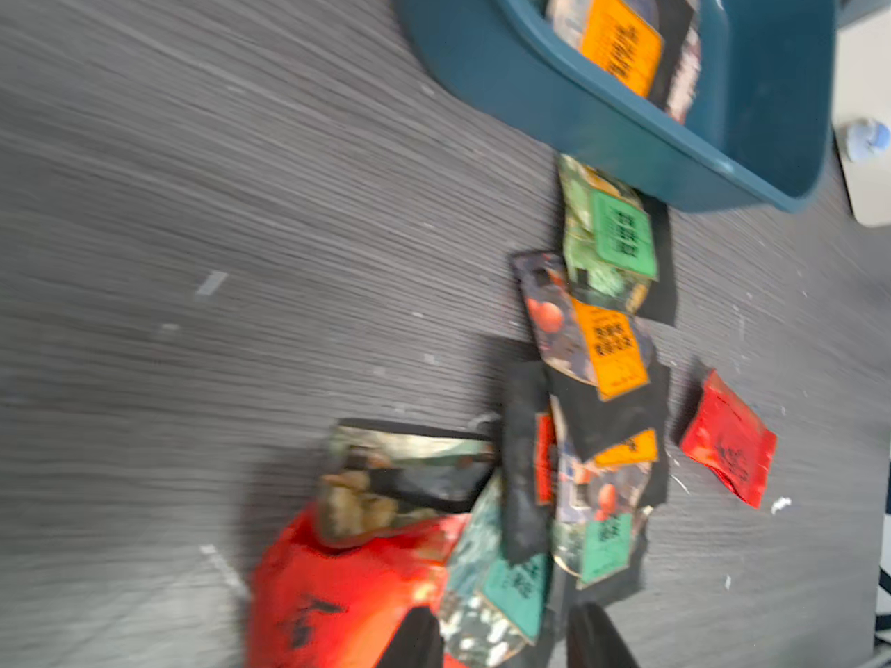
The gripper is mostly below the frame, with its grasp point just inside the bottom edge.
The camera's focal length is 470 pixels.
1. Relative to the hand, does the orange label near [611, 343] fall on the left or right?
Right.
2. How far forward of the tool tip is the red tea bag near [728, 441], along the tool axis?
Around 19.2 centimeters.
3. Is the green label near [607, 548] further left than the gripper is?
No.
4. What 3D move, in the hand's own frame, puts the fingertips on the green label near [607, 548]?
5.4 centimeters to the right, then 8.0 centimeters down, then 9.8 centimeters forward.
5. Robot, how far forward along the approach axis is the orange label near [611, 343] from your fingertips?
Around 14.3 centimeters.
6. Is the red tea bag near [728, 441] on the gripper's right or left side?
Right.
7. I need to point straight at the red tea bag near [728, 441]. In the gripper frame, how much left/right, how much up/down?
15.5 centimeters to the right, then 8.8 centimeters down.
